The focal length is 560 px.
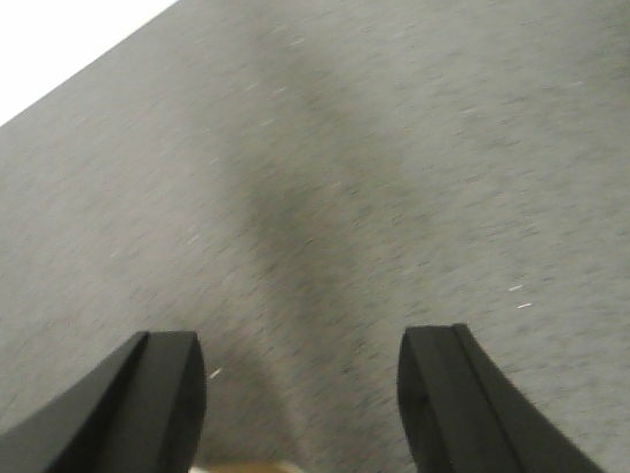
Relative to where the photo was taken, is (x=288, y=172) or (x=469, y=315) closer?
(x=469, y=315)

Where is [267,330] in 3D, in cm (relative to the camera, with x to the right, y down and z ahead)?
(-3.4, 6.6, 39.8)

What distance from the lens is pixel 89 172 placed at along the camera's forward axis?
48.6cm

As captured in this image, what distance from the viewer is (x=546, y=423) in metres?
0.084

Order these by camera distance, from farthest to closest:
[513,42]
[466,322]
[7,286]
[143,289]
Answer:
[7,286]
[143,289]
[513,42]
[466,322]

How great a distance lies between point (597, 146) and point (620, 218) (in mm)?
48

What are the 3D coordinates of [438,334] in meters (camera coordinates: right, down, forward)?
(0.023, 0.018, 0.106)

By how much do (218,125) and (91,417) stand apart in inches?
15.57

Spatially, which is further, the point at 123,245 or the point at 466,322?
the point at 123,245

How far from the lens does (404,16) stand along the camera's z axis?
42.6cm

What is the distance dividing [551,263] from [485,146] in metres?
0.088

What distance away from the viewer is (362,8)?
0.440m

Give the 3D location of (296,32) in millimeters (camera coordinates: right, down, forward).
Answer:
(-15, -164, 454)

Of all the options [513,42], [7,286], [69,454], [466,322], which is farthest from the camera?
[7,286]

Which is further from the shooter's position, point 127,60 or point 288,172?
point 127,60

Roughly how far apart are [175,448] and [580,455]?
0.190ft

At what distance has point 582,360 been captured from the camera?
334mm

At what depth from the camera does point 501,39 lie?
397mm

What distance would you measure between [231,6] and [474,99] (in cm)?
22.7

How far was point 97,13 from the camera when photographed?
1.536 feet

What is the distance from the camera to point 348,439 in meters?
0.363

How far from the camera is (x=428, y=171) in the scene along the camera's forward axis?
0.390 m

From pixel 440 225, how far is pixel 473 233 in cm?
2.2
